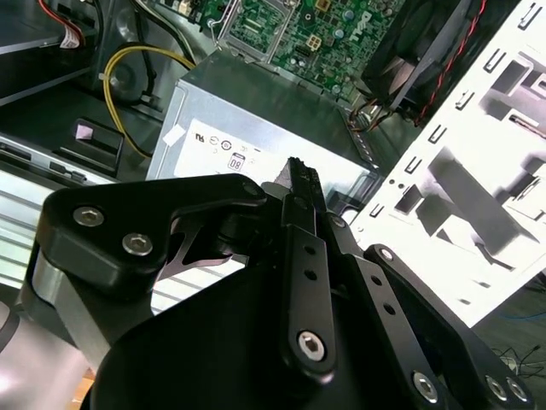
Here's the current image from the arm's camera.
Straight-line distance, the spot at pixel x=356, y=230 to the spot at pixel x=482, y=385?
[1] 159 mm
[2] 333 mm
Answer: [1] 159 mm
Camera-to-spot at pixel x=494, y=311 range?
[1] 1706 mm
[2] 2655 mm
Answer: [1] 1706 mm
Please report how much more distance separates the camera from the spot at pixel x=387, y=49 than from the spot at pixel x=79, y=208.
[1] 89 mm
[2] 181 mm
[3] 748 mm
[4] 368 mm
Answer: [2] 181 mm
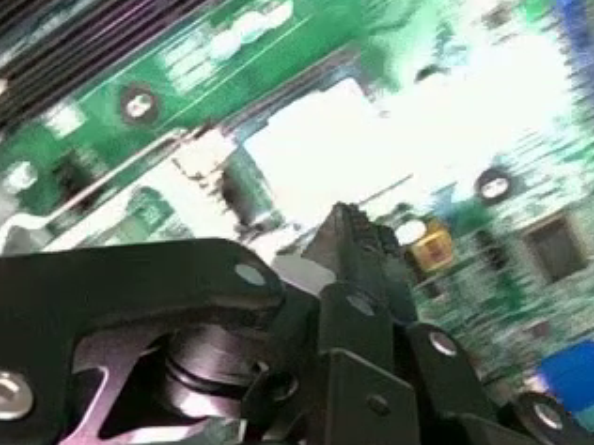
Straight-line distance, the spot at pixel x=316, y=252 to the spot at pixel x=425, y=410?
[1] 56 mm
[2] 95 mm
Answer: [1] 56 mm
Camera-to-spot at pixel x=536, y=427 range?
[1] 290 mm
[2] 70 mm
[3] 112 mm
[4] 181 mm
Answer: [3] 112 mm
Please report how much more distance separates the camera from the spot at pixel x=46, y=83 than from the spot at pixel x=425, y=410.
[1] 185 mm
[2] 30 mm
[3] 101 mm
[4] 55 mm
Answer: [3] 101 mm
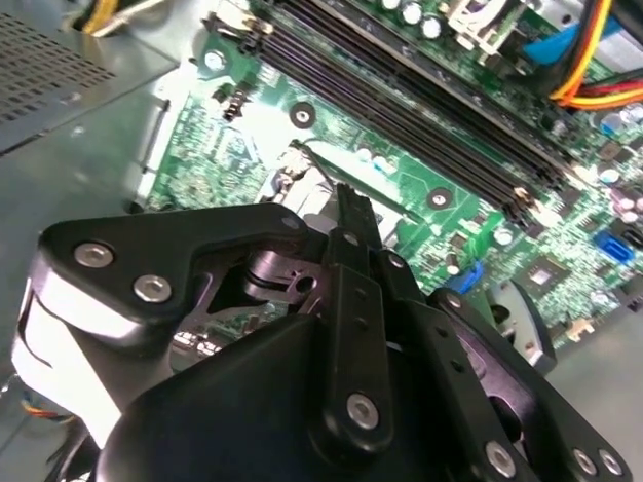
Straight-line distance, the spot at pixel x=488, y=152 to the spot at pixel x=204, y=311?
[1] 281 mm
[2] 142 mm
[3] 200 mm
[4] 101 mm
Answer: [2] 142 mm
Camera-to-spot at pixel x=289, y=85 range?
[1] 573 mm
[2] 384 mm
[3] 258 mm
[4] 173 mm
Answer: [4] 173 mm
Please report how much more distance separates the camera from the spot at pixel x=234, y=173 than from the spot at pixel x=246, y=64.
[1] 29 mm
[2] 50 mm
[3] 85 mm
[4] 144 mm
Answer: [1] 29 mm
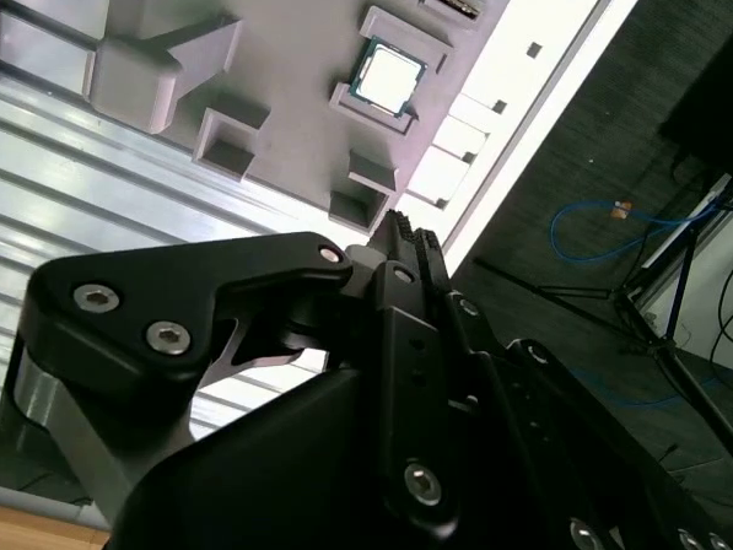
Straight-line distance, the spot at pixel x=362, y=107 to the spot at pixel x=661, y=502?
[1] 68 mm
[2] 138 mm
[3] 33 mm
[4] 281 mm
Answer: [4] 281 mm
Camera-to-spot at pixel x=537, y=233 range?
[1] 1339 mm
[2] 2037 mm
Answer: [1] 1339 mm
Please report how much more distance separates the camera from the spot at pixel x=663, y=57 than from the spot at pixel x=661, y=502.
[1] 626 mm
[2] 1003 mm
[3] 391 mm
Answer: [2] 1003 mm
